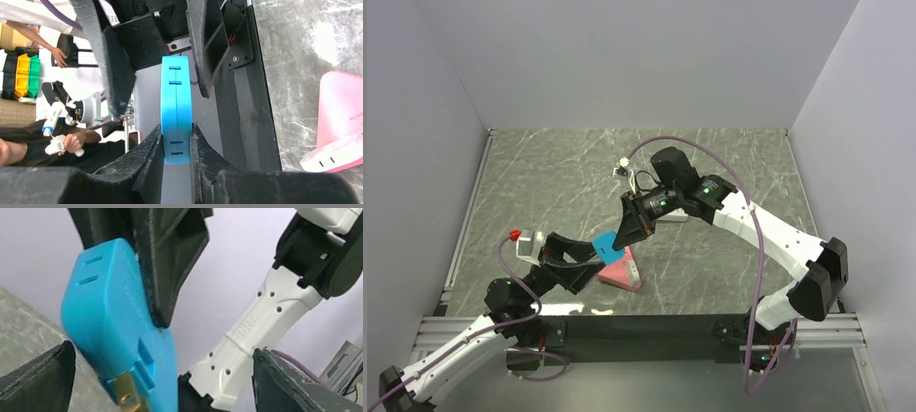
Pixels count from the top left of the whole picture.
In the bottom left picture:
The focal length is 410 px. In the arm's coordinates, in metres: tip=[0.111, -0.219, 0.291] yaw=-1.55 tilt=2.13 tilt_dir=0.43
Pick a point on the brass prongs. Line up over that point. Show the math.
Brass prongs: at (139, 403)
Where the gripper would land: (157, 362)
Gap right in the picture ~ 0.001 m
Gap up in the picture ~ -0.016 m
Picture right, in the arm's axes = (cos(yaw), sin(yaw)) = (cos(-1.55), sin(-1.55)) = (0.021, -1.000)
Picture up, in the arm's axes = (-sin(yaw), cos(yaw)) = (1.000, 0.021)
Move = gap right * picture right + gap up * picture up = 0.001 * (0.021, -1.000) + (-0.016) * (1.000, 0.021) = (-0.016, -0.001) m
New position = tip + move = (0.111, -0.219) + (-0.016, -0.001) = (0.095, -0.220) m
Distance to move = sqrt((-0.016)**2 + (-0.001)**2) = 0.016 m
Already lined up (within 0.02 m)? 0.016 < 0.02, so yes
